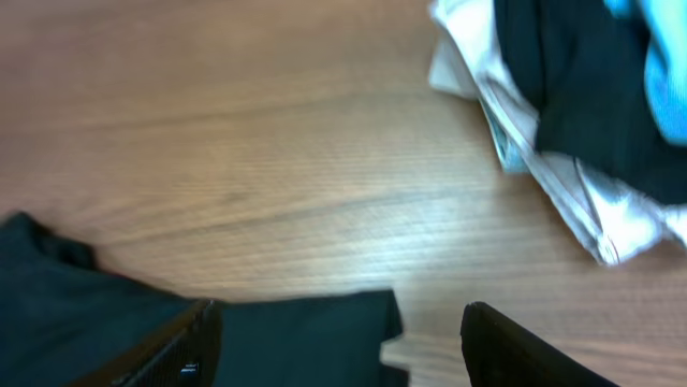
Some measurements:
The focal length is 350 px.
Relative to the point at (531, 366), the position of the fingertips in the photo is higher.
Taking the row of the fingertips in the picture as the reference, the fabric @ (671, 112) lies above it.
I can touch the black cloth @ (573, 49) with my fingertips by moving 12.7 cm right, 6.3 cm up and 13.3 cm forward.
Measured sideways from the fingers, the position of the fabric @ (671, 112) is 16.4 cm right.
